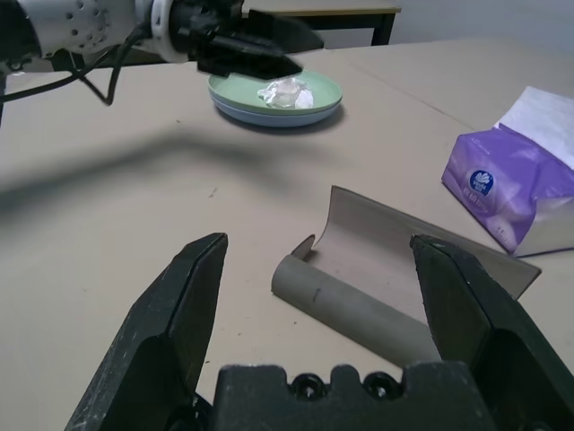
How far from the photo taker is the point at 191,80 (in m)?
0.572

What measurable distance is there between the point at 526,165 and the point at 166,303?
337 millimetres

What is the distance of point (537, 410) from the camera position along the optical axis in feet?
0.220

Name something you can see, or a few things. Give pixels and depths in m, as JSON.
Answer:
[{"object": "crumpled white tissue", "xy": [286, 92], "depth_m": 0.463}]

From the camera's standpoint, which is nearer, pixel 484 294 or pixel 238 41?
pixel 484 294

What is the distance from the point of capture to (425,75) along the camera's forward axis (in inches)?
27.39

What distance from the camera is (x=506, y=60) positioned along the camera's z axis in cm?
85.0

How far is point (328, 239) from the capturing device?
30.1 centimetres

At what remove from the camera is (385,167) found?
40.6 centimetres

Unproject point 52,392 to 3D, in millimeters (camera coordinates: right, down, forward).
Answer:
(-124, 97, 188)

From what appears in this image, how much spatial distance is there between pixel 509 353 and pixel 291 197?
27.6 centimetres

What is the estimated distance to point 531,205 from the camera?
0.284m

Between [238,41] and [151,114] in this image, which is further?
[151,114]

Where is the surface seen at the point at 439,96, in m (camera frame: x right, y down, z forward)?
(0.271, -0.200, 0.611)

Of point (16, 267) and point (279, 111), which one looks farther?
point (279, 111)

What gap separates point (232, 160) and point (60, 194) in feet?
0.552

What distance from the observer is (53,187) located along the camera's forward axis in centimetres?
32.6

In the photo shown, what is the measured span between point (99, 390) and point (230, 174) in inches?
12.27
